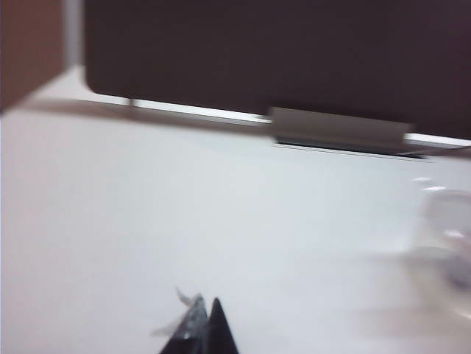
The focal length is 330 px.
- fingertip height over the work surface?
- The tips are 16.5cm up.
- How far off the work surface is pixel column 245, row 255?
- Its height is 0.0cm.
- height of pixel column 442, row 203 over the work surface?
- Its height is 5.3cm.
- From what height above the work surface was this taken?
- The camera is at 24.2cm.
